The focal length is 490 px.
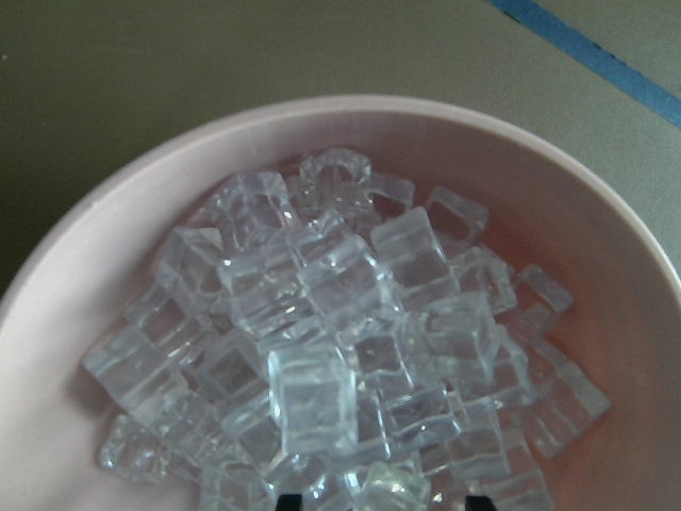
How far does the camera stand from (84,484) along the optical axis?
165mm

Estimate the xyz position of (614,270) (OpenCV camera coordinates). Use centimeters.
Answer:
(8.0, 0.5, 14.5)

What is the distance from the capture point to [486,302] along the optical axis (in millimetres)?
154

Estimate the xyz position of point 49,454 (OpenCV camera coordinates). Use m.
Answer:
(-0.090, 0.062, 0.151)

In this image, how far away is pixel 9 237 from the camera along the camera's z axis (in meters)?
0.20

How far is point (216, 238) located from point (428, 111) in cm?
8.1

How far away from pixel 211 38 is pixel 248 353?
126 millimetres

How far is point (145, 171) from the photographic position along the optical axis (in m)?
0.11

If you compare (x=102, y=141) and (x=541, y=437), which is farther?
(x=102, y=141)

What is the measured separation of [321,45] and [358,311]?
4.58 inches

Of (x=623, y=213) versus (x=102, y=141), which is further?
(x=102, y=141)

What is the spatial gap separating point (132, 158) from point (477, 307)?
149 mm

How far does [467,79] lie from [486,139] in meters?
0.10

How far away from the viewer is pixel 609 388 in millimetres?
171

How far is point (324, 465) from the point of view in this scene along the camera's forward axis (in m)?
0.17

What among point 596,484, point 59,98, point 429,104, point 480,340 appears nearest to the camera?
point 429,104

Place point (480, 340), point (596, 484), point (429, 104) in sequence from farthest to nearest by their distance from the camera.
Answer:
point (596, 484) > point (480, 340) > point (429, 104)

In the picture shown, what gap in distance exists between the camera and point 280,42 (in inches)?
7.88

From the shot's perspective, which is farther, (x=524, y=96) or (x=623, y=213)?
(x=524, y=96)

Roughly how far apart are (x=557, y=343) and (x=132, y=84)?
195mm

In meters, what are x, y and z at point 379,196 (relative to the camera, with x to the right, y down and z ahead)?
(0.013, -0.020, 0.173)

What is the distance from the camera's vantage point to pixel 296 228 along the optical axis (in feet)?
0.52

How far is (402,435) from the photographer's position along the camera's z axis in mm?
163
